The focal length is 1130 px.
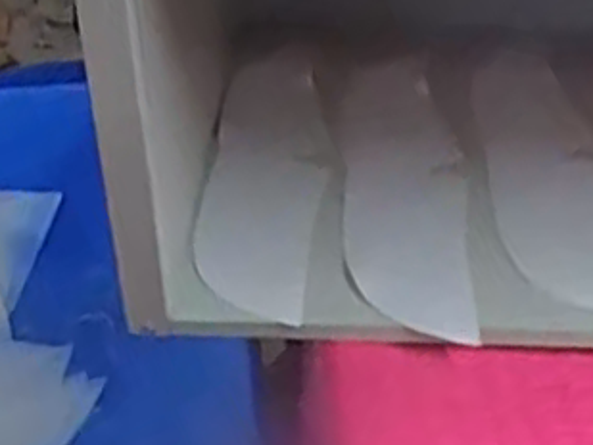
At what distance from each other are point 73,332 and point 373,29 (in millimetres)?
437

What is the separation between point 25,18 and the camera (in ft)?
8.609

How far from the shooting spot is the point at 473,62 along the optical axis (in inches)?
27.18

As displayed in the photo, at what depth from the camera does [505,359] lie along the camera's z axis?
512mm

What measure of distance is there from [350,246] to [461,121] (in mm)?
123

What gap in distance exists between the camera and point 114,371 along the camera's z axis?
95.2cm

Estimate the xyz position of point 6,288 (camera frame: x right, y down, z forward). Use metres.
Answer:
(-0.257, 0.059, 0.993)

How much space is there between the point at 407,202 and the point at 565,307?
10.1 cm

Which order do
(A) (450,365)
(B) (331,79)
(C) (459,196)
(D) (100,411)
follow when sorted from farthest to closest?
(D) (100,411) → (B) (331,79) → (C) (459,196) → (A) (450,365)

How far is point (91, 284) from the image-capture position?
0.986m

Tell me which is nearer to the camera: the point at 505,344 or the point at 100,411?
the point at 505,344

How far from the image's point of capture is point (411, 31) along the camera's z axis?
690mm

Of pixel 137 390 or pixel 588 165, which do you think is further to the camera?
pixel 137 390

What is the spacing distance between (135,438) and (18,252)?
0.219m

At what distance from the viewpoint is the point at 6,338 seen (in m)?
0.995

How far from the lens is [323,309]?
533mm

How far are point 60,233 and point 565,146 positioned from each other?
52.9 cm

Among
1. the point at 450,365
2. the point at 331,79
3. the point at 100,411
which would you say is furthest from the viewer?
the point at 100,411

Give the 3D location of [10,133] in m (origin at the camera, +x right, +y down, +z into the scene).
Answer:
(-0.249, -0.078, 0.973)

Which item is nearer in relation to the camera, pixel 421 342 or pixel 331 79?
pixel 421 342

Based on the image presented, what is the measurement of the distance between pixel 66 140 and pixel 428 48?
1.294 ft

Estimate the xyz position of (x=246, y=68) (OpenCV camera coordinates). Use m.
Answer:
(-0.031, -0.096, 0.706)

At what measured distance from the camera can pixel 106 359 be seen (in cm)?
96.1
